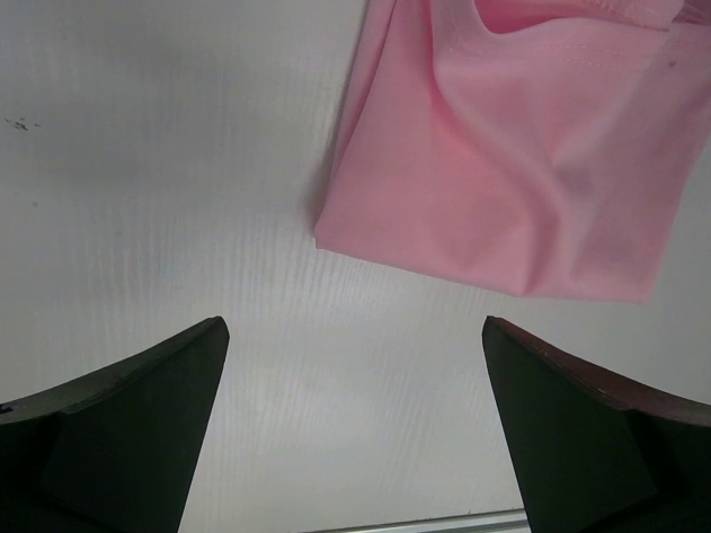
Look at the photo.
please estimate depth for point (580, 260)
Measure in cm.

I'd say 26.1 centimeters.

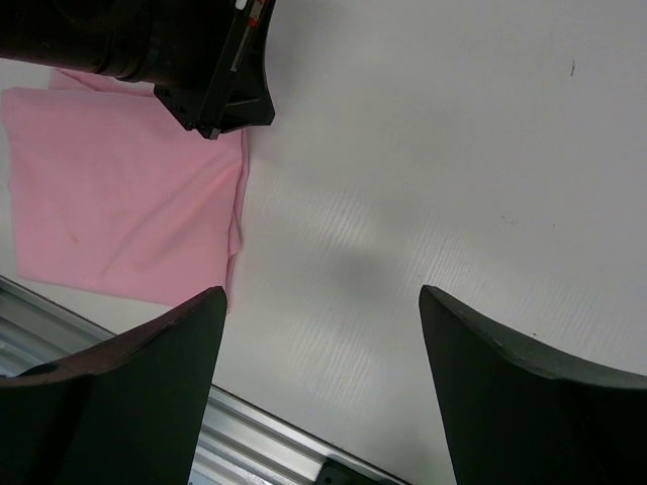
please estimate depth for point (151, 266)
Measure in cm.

I'd say 40.8 centimeters.

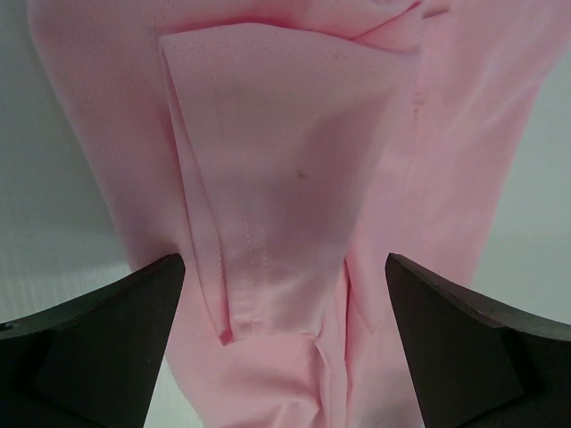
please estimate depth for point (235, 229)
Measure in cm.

I'd say 15.3 centimeters.

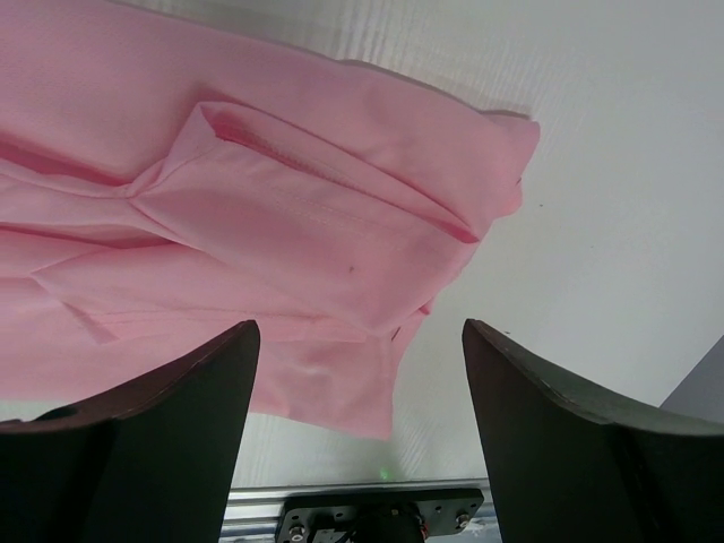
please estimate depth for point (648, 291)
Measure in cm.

I'd say 33.0 centimeters.

